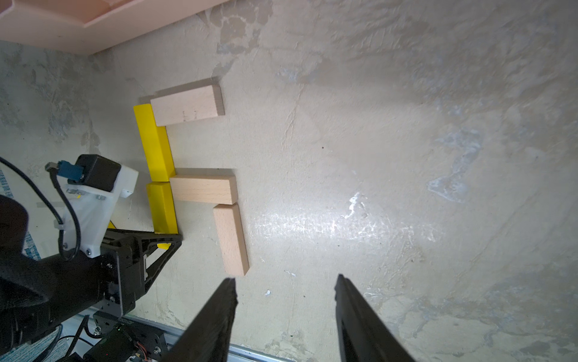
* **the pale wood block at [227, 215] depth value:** 25 cm
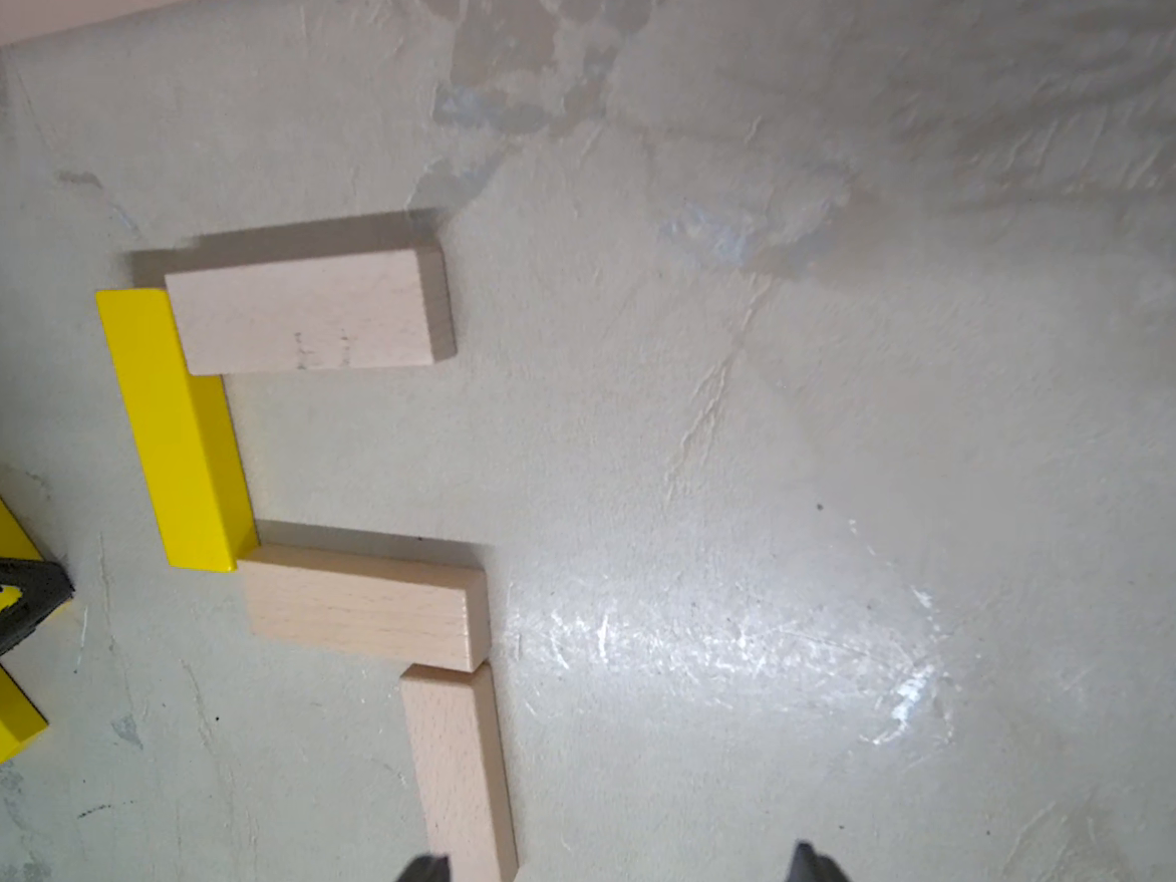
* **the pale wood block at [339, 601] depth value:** 23 cm
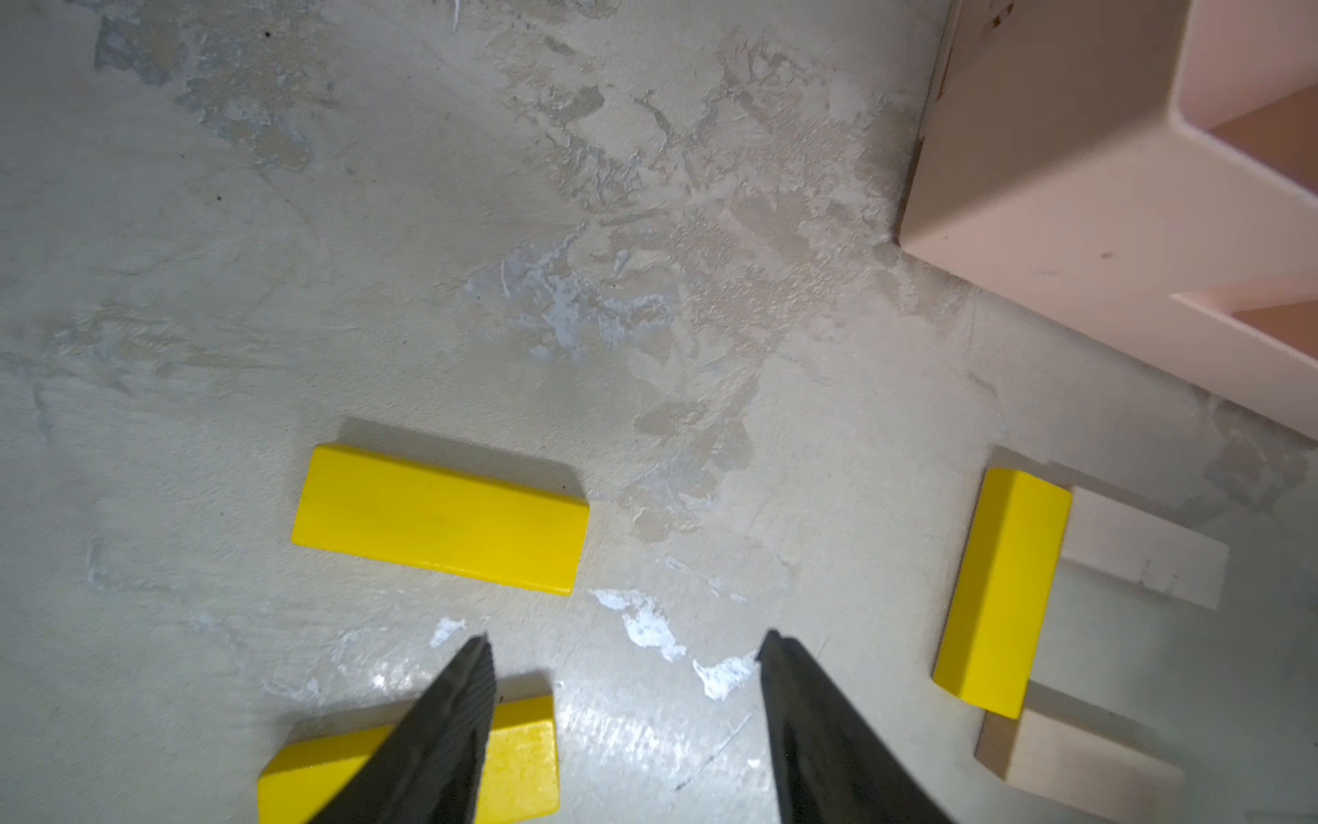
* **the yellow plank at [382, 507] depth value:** 15 cm
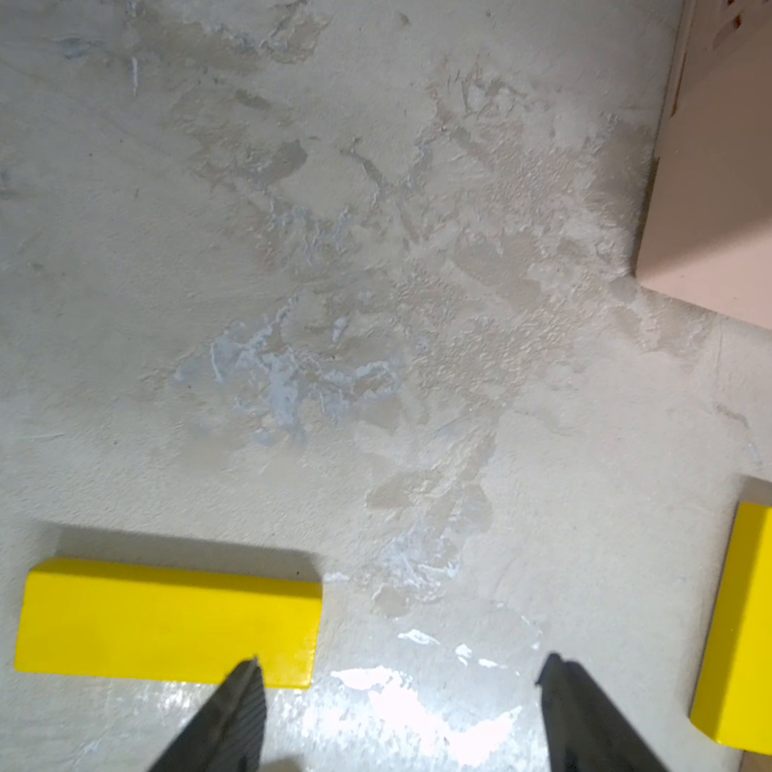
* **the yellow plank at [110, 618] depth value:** 15 cm
